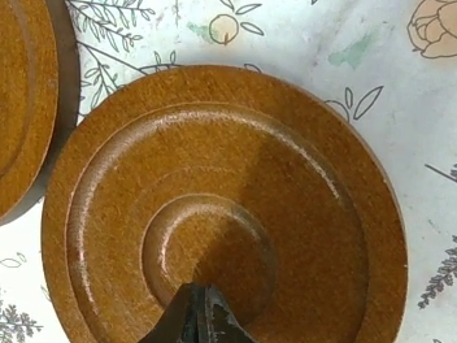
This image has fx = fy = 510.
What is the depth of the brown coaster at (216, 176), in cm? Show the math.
True size ≈ 10.4 cm
Opposite edges: (44, 214), (402, 227)
Size in the image = √((402 − 44)² + (227 − 214)²) = 358 px
Depth = focal length × true size / size in the image = 510 × 10.4 / 358 = 14.8 cm
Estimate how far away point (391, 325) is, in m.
0.127
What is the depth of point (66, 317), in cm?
16.4
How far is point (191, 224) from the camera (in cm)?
14.7
